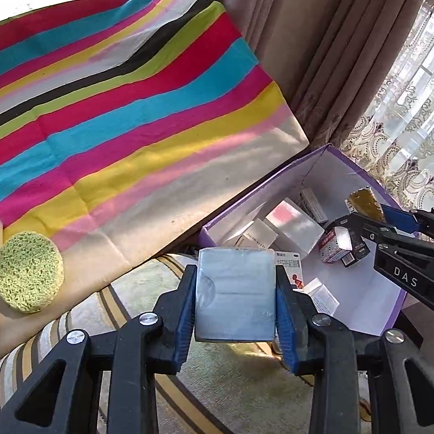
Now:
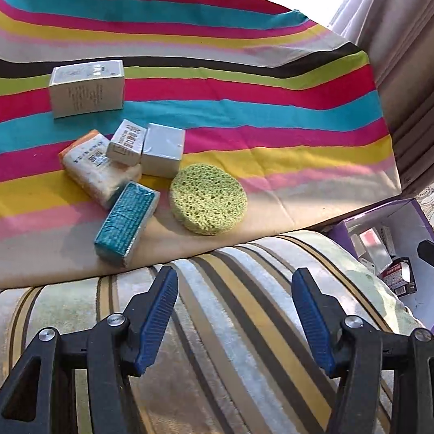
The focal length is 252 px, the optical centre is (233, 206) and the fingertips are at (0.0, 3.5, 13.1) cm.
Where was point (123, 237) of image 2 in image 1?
out of view
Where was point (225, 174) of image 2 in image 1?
[36, 236]
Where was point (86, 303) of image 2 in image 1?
out of view
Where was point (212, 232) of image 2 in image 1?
[35, 310]
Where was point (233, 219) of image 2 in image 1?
[47, 290]
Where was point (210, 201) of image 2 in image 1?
[25, 276]
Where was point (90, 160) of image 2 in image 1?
out of view
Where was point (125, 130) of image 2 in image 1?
out of view
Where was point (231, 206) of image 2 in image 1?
[43, 274]
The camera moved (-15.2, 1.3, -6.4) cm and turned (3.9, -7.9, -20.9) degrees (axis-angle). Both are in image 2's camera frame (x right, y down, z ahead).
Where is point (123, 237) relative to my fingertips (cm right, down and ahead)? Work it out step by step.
Same point in image 1: out of view, so can't triangulate
Depth: about 18.0 cm
Right of the camera: about -8.5 cm
Down from the camera: about 2.4 cm
Offset = (right, down, depth) - fingertips = (-8.5, 2.4, 18.0) - (0.0, 3.5, 13.1) = (-8.5, -1.1, 4.9) cm
Would the fingertips close on that exact spot? no
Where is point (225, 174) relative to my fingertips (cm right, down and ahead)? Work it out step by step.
Same point in image 1: (36, 236)
Lens distortion: too large to triangulate
Depth: about 27.0 cm
Right of the camera = (x - centre x) * depth / focal length = (225 - 233) * 27.0 / 252 = -0.9 cm
Down from the camera = (y - centre y) * depth / focal length = (174 - 206) * 27.0 / 252 = -3.4 cm
Offset = (right, down, depth) - fingertips = (-0.9, -3.4, 27.0) - (0.0, 3.5, 13.1) = (-0.9, -6.9, 13.9) cm
Would the fingertips close on that exact spot? no
